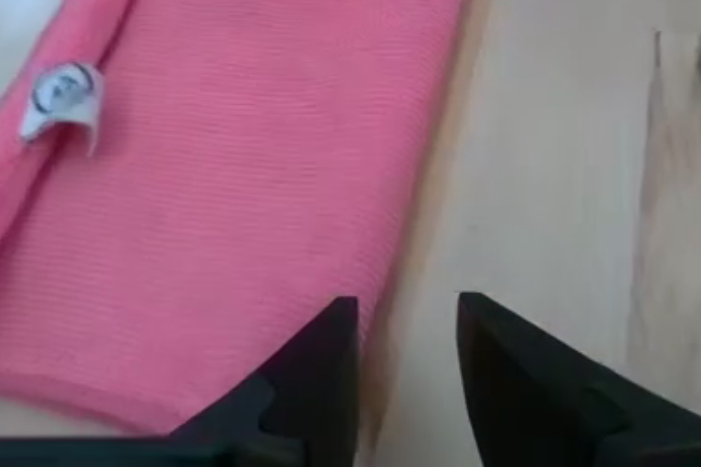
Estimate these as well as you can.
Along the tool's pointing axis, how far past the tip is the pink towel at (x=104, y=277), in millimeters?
about 36 mm

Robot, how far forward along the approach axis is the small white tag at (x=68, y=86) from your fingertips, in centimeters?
about 6.4 cm

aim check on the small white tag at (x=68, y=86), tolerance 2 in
no

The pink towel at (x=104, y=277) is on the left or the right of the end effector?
left

